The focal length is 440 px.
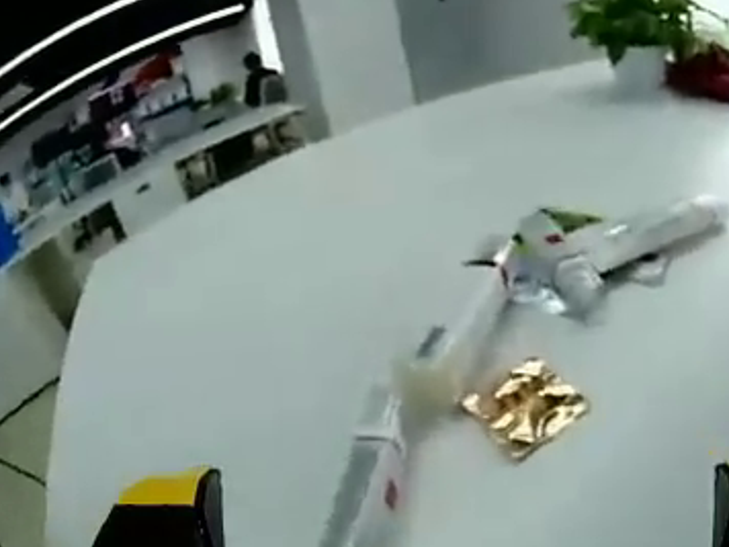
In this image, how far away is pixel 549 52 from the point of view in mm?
2304

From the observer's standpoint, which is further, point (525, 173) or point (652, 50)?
point (652, 50)

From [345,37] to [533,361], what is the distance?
2.696 metres

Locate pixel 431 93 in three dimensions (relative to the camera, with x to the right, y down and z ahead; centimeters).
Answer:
(49.2, -146.7, 329.3)

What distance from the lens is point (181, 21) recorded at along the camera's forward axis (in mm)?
4351

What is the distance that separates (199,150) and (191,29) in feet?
11.504

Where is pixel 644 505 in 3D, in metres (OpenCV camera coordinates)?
(0.139, 0.122, 0.167)

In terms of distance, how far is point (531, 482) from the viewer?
0.208 metres

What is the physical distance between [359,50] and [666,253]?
265.9 centimetres

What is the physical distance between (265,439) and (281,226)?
1.345 feet

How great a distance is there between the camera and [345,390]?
12.67 inches

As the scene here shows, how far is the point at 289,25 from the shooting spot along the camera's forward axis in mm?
2467

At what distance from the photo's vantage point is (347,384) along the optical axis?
0.326 metres

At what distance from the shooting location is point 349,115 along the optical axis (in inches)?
107.07

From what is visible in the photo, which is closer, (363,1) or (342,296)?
(342,296)

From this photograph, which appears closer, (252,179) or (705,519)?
(705,519)

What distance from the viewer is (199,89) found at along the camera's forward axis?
4.821 metres

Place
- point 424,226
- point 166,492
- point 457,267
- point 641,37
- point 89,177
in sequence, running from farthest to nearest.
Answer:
point 89,177, point 641,37, point 424,226, point 457,267, point 166,492

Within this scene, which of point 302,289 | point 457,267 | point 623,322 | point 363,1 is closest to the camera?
point 623,322

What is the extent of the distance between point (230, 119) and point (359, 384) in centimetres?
308.9

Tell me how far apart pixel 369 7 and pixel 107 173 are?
84.91 inches

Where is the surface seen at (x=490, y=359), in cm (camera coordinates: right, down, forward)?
(8.9, 6.2, 29.8)

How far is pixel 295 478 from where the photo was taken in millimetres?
264
